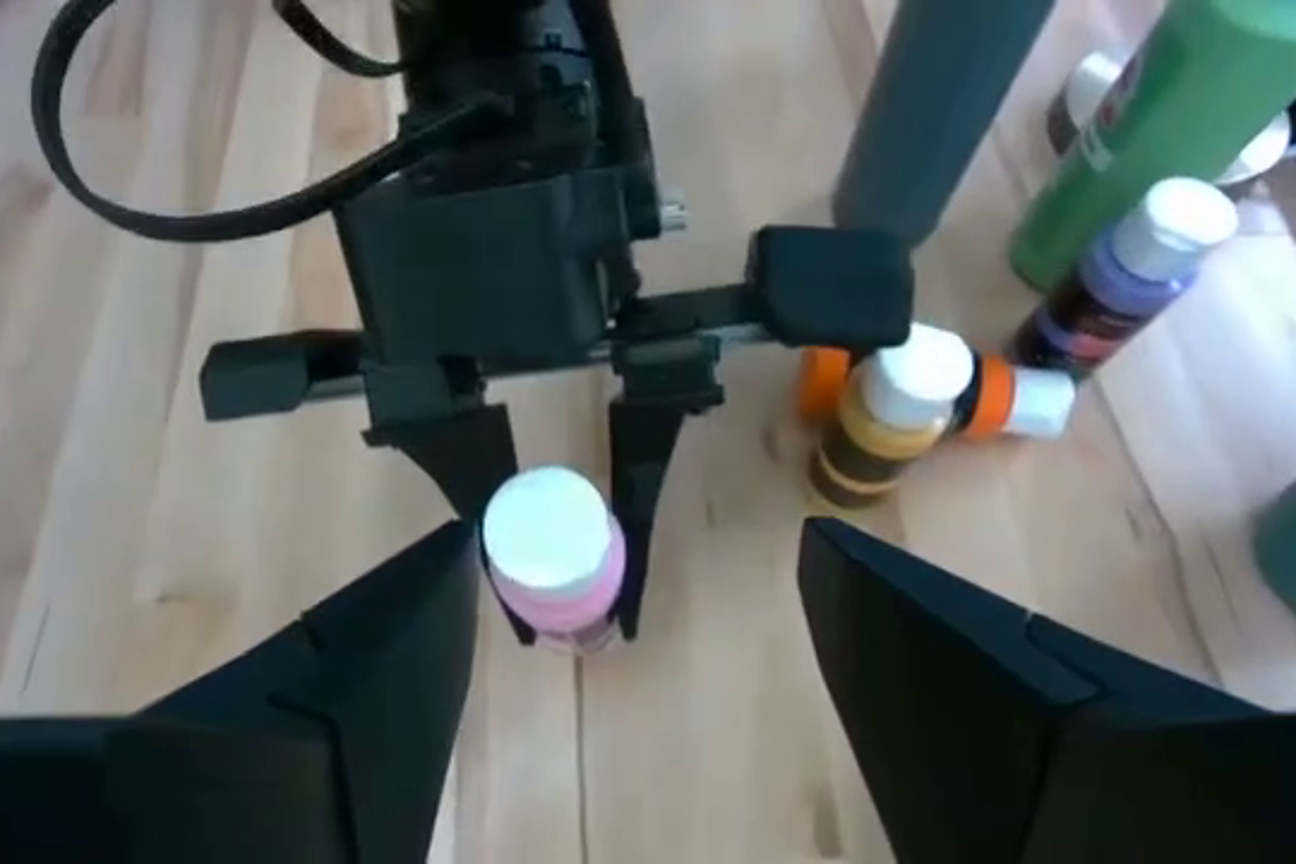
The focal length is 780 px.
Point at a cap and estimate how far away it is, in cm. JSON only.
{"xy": [1182, 219], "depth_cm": 24.3}
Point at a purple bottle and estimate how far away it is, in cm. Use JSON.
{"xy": [1141, 267], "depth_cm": 25.7}
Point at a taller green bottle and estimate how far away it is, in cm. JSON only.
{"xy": [1230, 58], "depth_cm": 23.9}
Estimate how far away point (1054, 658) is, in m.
0.067
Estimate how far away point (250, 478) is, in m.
0.328
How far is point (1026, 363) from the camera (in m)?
0.319
